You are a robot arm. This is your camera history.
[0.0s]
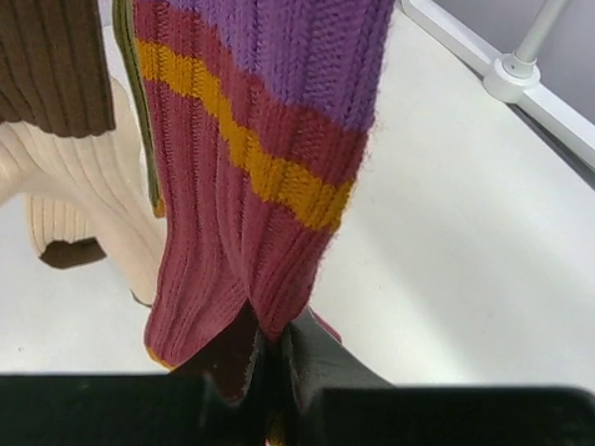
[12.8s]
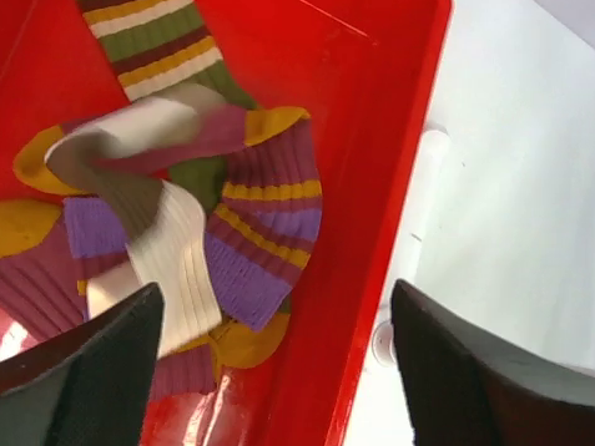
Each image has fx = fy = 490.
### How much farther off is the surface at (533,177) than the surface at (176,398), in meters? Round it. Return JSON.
{"answer_m": 0.14}

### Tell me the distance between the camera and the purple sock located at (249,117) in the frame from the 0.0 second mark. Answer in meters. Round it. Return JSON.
{"answer_m": 0.10}

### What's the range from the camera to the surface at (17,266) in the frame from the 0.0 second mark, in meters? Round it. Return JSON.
{"answer_m": 0.41}

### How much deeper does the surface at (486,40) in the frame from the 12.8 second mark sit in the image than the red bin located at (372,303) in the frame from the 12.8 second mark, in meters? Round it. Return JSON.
{"answer_m": 0.16}

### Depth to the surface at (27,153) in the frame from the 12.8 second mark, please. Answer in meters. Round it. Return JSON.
{"answer_m": 0.31}

